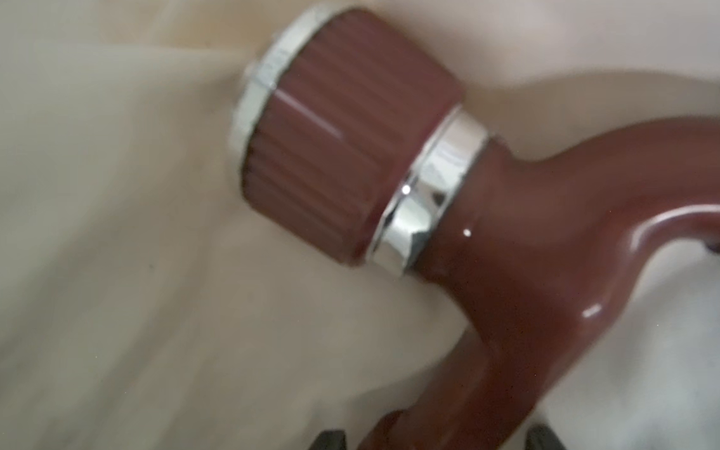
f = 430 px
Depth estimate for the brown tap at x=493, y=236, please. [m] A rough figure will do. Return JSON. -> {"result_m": 0.07}
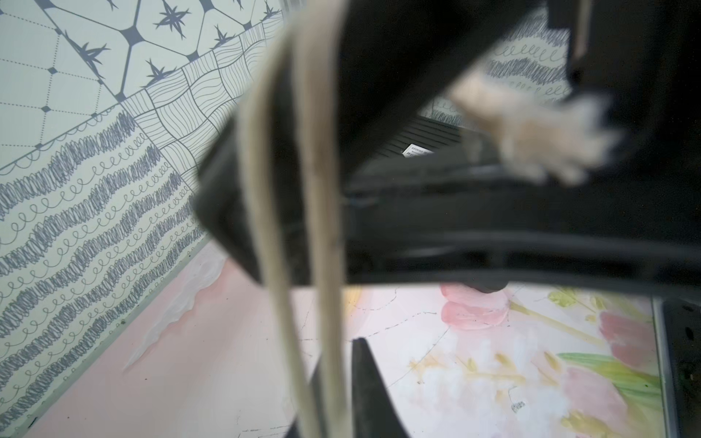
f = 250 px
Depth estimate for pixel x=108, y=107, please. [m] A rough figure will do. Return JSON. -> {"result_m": 0.35}
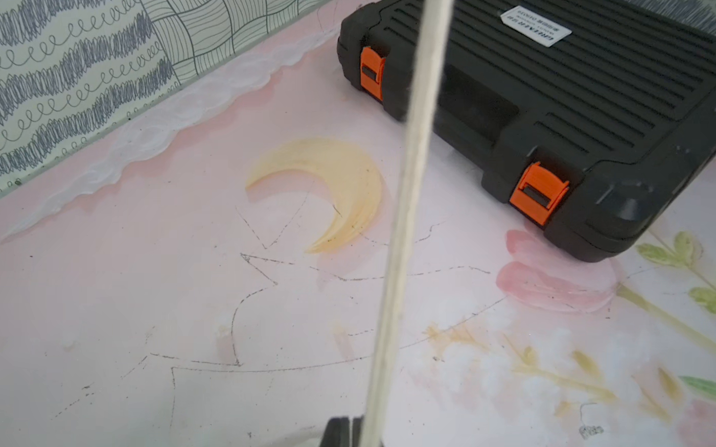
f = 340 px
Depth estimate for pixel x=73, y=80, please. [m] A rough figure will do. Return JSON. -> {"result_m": 0.41}
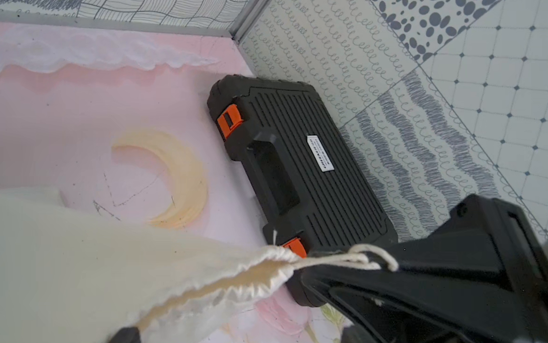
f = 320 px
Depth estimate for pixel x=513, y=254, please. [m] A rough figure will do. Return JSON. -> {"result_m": 0.15}
